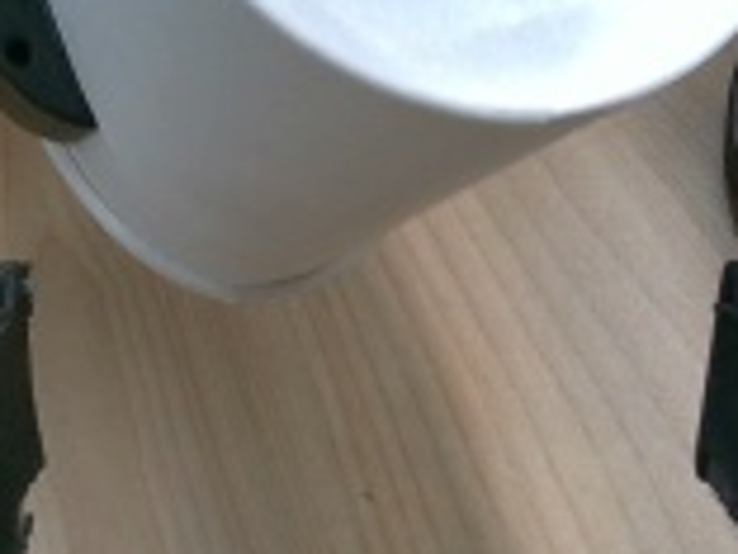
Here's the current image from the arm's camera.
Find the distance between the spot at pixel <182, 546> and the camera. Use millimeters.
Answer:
208 millimeters.
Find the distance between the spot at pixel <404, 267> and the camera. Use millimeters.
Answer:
231 millimeters.
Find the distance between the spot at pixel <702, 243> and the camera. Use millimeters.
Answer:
220 millimeters.
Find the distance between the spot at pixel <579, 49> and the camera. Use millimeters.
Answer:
96 millimeters.
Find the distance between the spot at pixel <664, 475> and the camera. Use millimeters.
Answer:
196 millimeters.
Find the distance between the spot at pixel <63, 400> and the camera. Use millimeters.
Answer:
232 millimeters.
